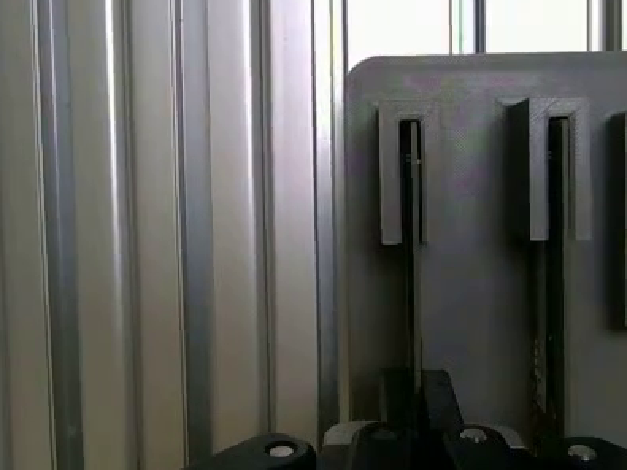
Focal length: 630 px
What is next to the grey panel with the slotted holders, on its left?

A ridged, silvery metal surface

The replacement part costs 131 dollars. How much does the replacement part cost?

131 dollars

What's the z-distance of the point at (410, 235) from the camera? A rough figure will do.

~15 centimeters

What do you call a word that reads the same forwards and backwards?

It is called a palindrome.

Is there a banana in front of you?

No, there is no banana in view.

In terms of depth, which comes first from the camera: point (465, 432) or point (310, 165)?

point (465, 432)

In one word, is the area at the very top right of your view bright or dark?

Bright

